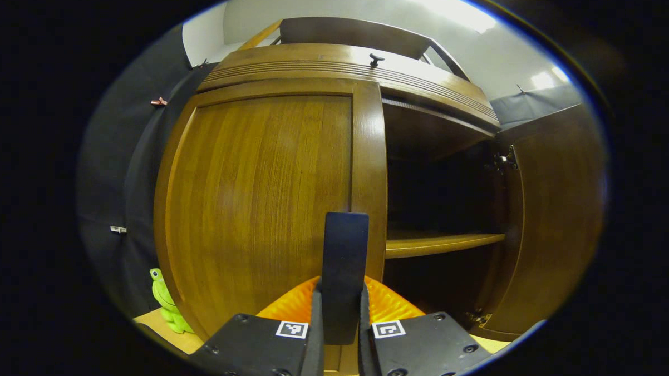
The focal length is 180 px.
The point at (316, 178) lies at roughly 0.171 metres from the camera.
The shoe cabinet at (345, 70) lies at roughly 0.218 metres from the camera.
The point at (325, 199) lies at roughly 0.168 metres from the camera.
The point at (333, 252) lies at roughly 0.119 metres from the camera.
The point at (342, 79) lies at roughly 0.193 metres from the camera.
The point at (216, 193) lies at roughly 0.160 metres from the camera.
